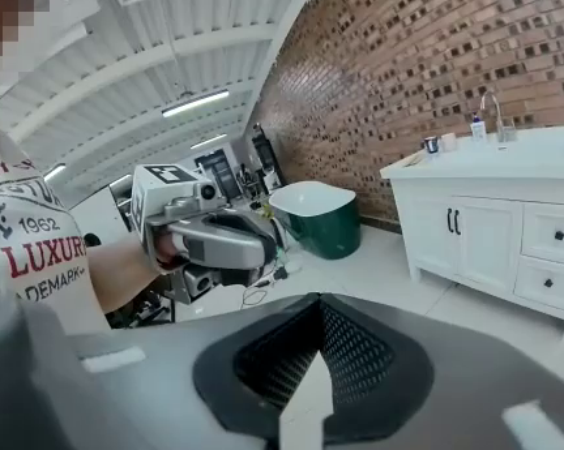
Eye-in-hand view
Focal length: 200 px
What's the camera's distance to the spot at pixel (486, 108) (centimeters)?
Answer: 57.1 cm
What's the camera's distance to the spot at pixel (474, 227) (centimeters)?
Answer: 59.1 cm
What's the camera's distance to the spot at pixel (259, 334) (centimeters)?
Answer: 7.5 cm
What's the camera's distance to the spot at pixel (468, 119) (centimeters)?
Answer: 69.8 cm
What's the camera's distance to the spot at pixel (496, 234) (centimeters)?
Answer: 49.8 cm
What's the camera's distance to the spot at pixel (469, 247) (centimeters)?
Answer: 64.8 cm
